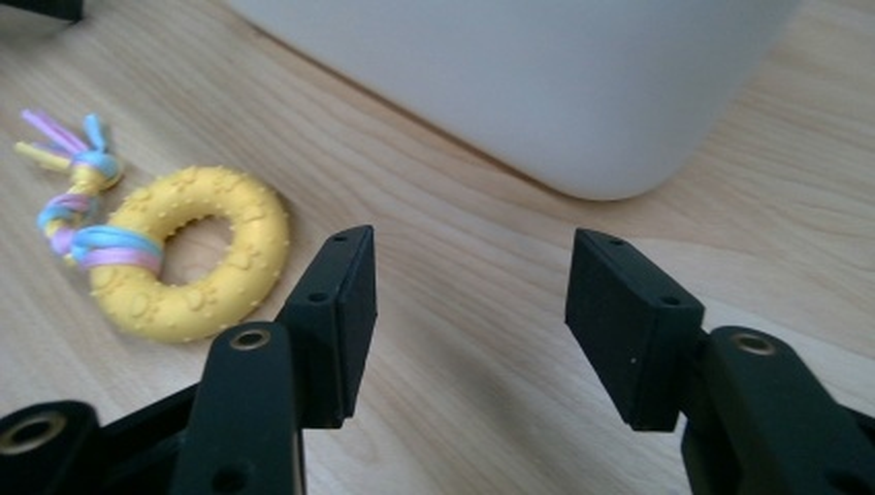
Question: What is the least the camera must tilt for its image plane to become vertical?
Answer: about 62 deg

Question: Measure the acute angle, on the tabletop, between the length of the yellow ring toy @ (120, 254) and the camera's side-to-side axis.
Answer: about 27 deg

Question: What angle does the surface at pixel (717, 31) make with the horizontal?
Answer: about 85 deg

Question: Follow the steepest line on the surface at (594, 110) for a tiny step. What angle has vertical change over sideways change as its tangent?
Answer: about 90 deg

